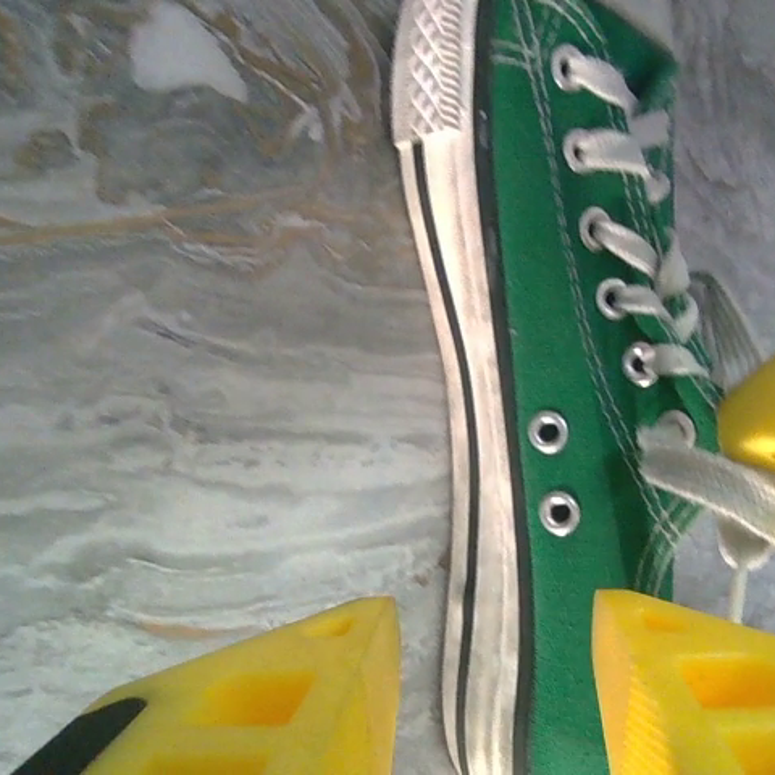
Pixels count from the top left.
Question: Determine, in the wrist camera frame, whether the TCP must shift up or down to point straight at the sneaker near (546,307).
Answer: Up

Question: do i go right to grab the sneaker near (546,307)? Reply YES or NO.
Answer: YES

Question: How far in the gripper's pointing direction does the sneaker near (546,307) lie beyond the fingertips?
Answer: 64mm

